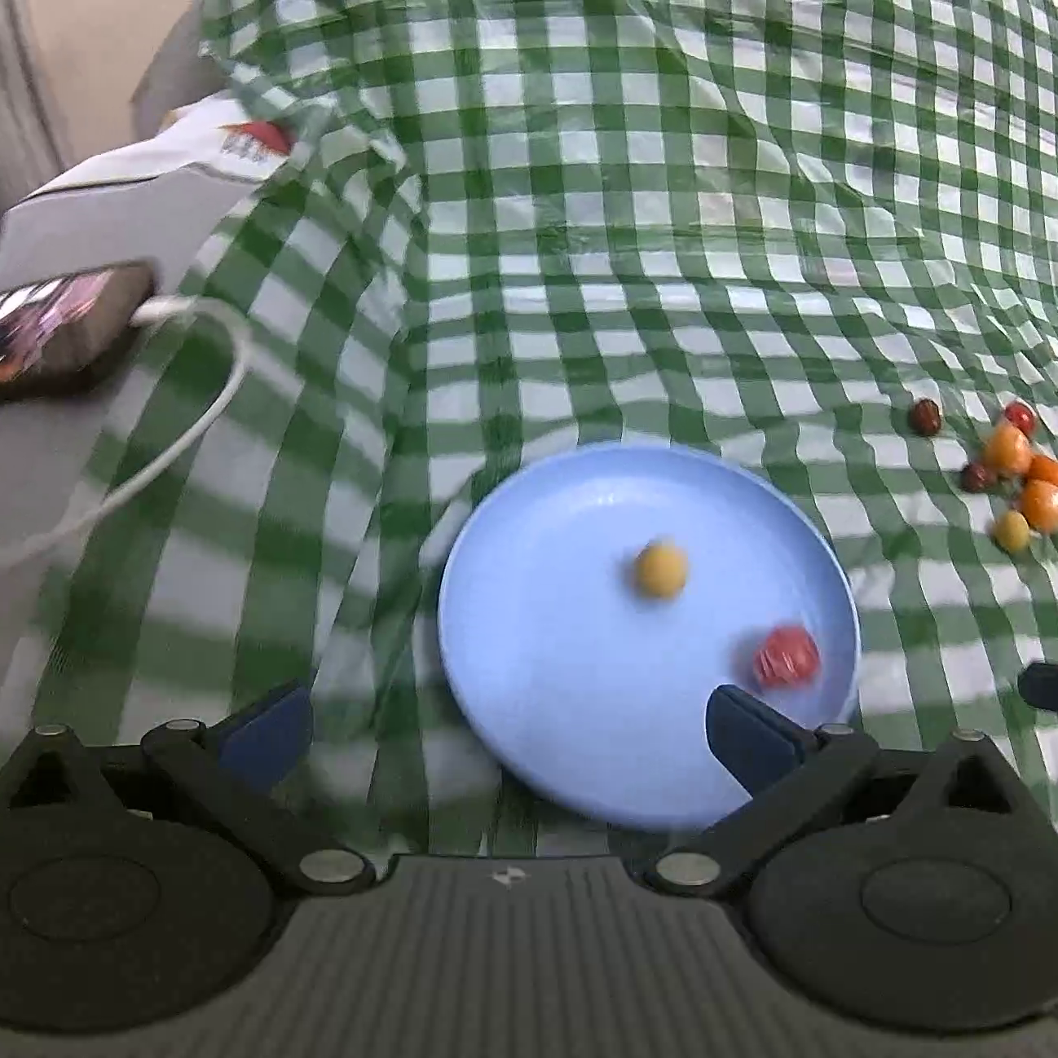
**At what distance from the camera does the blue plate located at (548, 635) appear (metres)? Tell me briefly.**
The blue plate located at (548, 635) sits 0.279 m from the camera.

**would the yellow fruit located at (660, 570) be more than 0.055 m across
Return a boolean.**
False

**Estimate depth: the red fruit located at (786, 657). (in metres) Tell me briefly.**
The estimated depth of the red fruit located at (786, 657) from the camera is 0.254 m.

